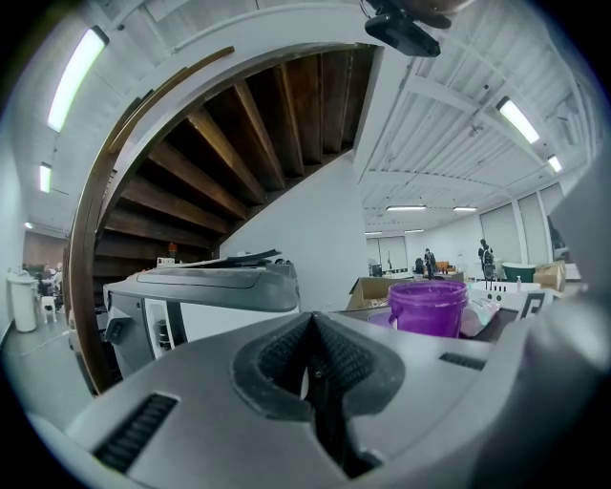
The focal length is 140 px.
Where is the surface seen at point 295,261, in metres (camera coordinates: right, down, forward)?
(-0.147, 0.208, 1.593)

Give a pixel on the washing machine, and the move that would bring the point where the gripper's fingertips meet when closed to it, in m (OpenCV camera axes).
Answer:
(200,296), offset (-0.238, 0.062, 0.146)

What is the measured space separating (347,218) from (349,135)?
101.7 cm

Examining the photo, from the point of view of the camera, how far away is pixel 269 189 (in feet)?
5.059

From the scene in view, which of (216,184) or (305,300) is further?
(305,300)

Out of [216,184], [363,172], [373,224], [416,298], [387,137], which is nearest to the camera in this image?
[416,298]

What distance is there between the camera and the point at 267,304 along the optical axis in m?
0.308

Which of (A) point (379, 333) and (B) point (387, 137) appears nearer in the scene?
(A) point (379, 333)

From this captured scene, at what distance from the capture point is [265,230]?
158.4 cm

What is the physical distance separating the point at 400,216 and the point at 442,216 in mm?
1529

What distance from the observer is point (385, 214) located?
3.669 metres

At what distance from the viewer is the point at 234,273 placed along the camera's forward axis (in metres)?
0.341

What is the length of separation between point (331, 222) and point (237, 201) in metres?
1.042

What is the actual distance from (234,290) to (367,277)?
0.971 metres

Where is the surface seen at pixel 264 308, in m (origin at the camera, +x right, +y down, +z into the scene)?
(-0.097, 0.148, 0.297)

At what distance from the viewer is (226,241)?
1.561 metres

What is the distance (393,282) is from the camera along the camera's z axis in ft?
3.427

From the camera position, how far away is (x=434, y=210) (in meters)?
3.299
